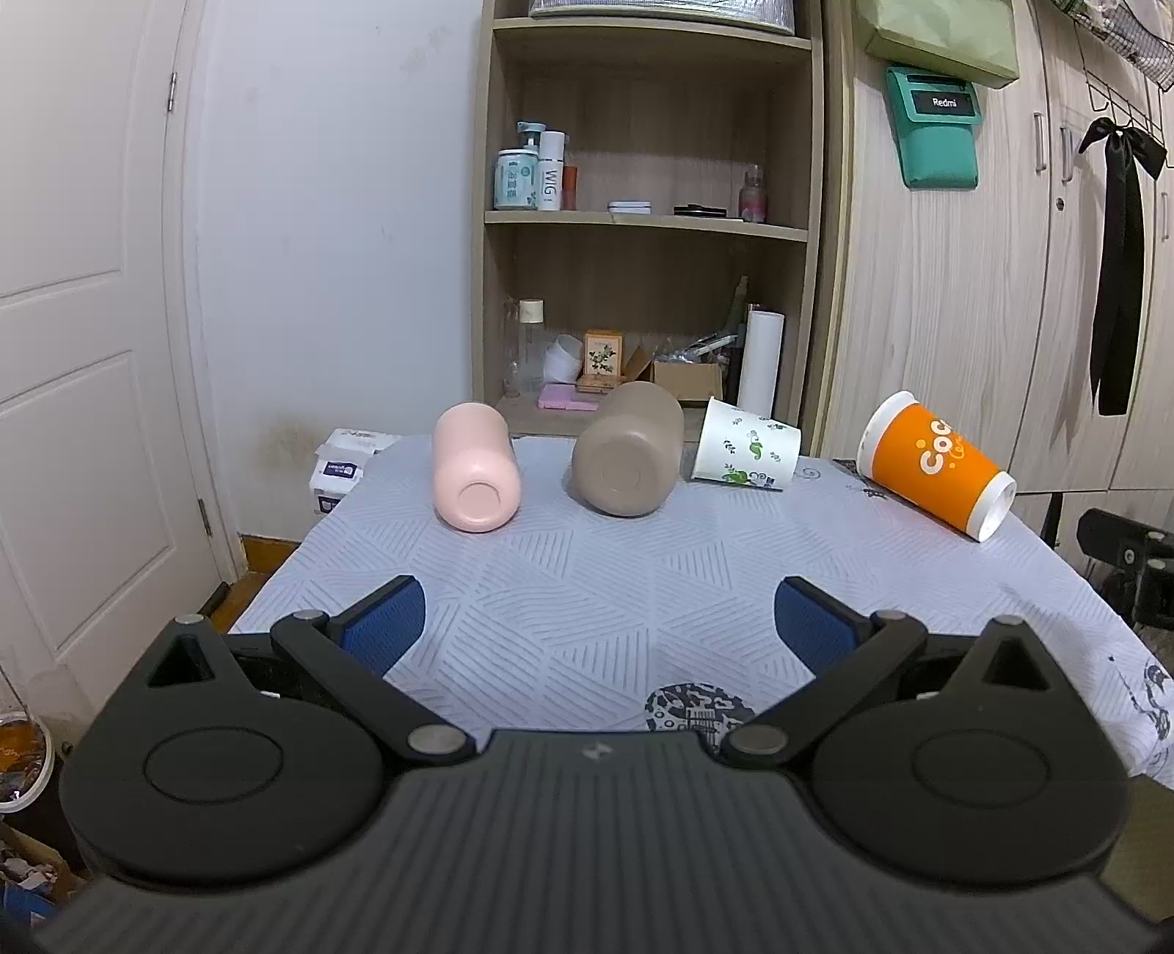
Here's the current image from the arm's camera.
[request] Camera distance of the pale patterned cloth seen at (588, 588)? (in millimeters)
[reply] ~312 mm
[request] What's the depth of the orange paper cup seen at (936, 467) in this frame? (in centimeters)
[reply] ~38.1 cm
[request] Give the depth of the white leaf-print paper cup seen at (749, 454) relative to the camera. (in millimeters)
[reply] ~418 mm
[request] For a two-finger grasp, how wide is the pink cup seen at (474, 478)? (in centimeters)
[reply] ~5.6 cm
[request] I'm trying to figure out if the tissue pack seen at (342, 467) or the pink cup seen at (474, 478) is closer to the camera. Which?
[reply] the pink cup
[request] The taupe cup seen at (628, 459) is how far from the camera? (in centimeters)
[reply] ~36.6 cm
